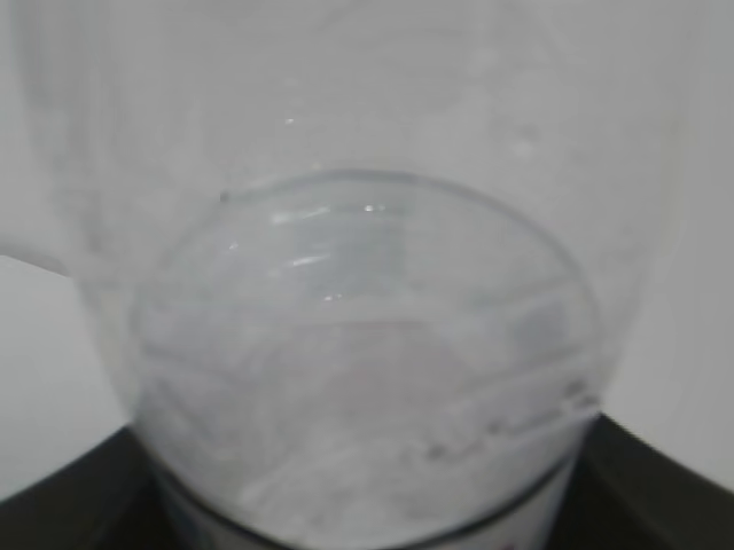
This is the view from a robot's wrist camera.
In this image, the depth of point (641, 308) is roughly 43 cm.
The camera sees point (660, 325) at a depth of 43 cm.
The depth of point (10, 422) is 37 cm.
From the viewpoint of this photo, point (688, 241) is 40 cm away.
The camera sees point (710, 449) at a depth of 45 cm.
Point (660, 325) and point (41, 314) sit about 49 cm from each other.
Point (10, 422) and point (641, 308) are 45 cm apart.
